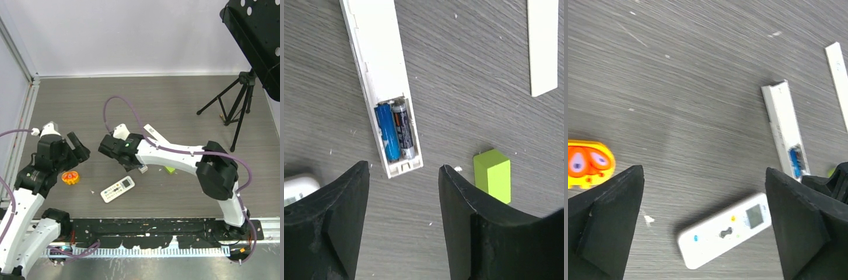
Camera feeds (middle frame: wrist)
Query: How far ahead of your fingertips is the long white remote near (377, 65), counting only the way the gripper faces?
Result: Around 5.5 cm forward.
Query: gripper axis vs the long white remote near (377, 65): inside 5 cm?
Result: yep
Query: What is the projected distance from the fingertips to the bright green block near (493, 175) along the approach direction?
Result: About 3.7 cm.
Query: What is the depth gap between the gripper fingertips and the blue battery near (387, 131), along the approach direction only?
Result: The blue battery near (387, 131): 3.5 cm.
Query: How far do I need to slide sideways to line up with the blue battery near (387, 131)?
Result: Probably 1.2 cm left.
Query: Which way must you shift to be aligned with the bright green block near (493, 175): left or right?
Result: Right, that's it.
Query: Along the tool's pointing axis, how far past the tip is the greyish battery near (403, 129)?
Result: 3.9 cm.
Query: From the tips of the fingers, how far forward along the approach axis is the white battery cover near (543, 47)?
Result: The white battery cover near (543, 47) is 12.0 cm ahead.
